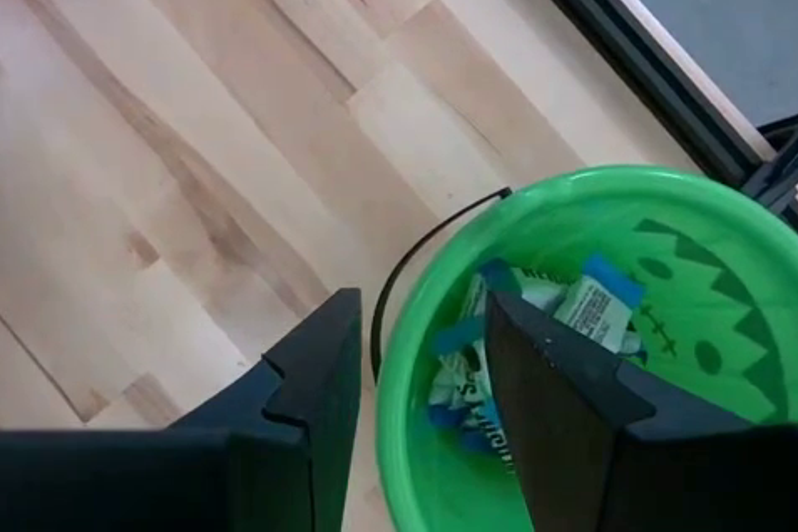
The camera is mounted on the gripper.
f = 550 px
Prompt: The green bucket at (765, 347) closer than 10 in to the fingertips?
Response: yes

